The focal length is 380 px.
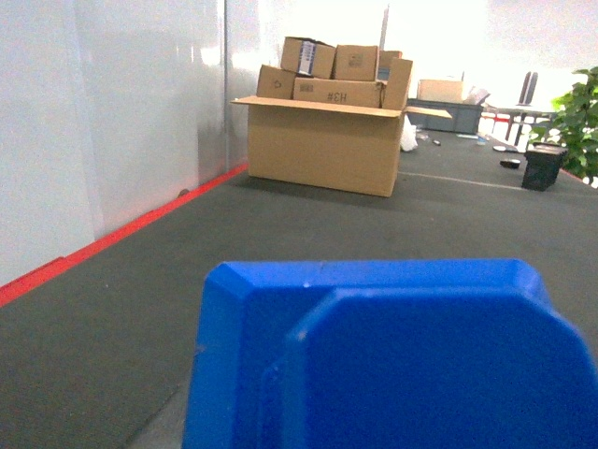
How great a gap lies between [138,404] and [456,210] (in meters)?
0.931

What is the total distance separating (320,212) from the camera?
3.188 feet

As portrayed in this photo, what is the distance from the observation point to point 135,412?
0.377m

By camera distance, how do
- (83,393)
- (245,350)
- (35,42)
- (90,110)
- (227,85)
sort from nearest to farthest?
1. (245,350)
2. (83,393)
3. (35,42)
4. (90,110)
5. (227,85)

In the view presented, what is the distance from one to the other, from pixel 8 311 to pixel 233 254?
1.122 feet

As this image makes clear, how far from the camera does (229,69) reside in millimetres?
1165

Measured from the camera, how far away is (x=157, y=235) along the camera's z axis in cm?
77.4

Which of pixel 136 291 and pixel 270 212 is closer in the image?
pixel 136 291

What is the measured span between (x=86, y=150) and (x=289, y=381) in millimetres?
786

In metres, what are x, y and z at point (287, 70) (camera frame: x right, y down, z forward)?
(-0.061, -0.487, 1.123)

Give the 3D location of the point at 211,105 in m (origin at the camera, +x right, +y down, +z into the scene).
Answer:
(-0.281, -0.377, 1.102)

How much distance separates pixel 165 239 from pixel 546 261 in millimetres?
788

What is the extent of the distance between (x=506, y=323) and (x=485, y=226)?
1.005 m

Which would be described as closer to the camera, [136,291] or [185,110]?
[136,291]

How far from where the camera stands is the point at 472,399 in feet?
0.178

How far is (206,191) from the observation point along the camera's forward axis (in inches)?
42.00

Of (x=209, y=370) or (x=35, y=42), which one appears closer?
(x=209, y=370)

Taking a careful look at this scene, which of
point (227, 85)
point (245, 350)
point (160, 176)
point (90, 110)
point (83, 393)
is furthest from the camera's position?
point (227, 85)

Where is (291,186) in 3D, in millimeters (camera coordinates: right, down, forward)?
(-51, -146, 1166)

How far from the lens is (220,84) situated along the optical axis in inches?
44.57

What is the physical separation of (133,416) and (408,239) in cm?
64.1

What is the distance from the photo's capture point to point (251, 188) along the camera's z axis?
1129mm

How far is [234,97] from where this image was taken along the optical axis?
123.6cm
